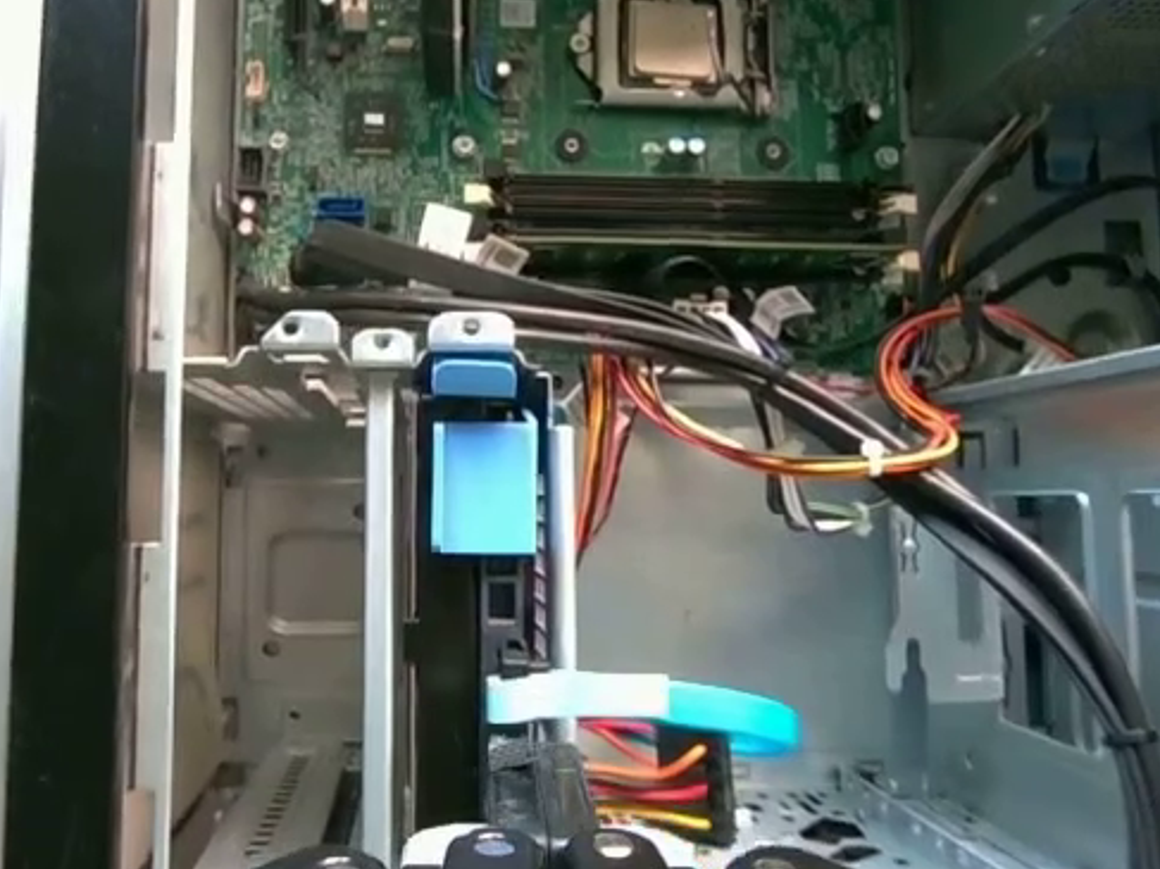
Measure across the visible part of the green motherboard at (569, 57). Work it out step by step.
Physical span ≈ 24.4 cm
Edge pixels: (241, 57), (899, 57)
Span in the image = 899 − 241 = 658 px
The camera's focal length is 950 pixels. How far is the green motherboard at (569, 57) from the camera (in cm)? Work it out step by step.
Distance from the camera = focal length × physical span ÷ span in the image = 950 × 24.4 ÷ 658 = 35.2 cm
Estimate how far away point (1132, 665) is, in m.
0.23
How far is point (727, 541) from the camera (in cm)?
34.8
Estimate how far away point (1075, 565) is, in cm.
25.6
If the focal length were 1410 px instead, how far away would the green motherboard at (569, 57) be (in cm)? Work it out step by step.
Distance from the camera = focal length × physical span ÷ span in the image = 1410 × 24.4 ÷ 658 = 52.3 cm
